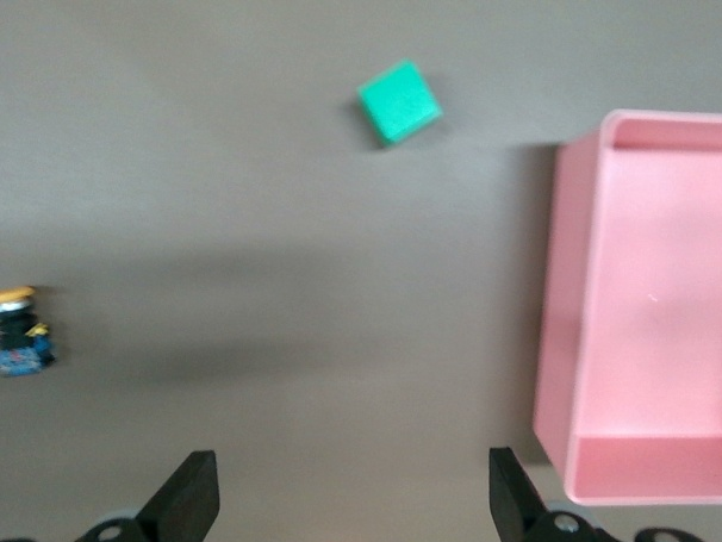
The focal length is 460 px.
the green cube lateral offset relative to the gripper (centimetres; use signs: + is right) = 2.5
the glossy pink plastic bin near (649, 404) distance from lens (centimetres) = 48.5
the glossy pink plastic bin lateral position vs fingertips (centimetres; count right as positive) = 29.6
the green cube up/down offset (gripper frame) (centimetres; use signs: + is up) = 18.5
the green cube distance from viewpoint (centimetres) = 37.3
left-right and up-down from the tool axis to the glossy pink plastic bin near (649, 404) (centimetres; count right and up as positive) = 29.6, -10.1
